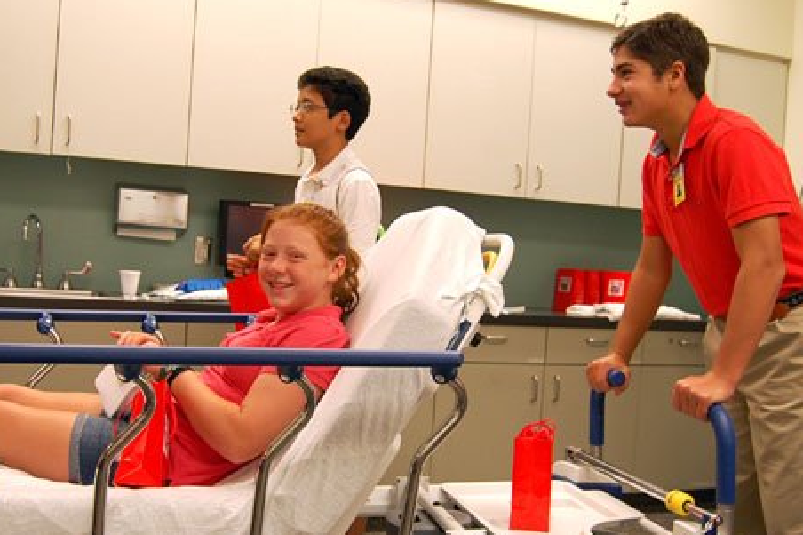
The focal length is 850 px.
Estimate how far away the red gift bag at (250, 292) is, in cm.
218.8
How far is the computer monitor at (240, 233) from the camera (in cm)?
369.3
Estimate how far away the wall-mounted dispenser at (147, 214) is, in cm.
362.9
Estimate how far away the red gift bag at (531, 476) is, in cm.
154.6
